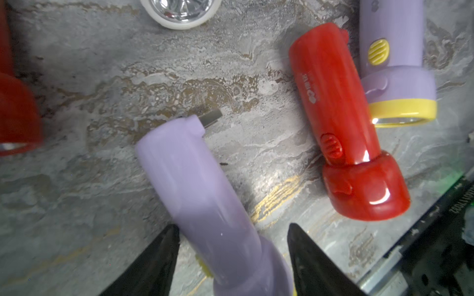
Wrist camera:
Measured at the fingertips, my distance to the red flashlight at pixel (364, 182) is 8.5 centimetres.
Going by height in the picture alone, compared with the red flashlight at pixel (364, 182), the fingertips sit lower.
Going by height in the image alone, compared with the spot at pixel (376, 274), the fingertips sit higher.
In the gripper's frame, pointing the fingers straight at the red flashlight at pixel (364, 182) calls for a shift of 8.1 centimetres right and 2.0 centimetres up.
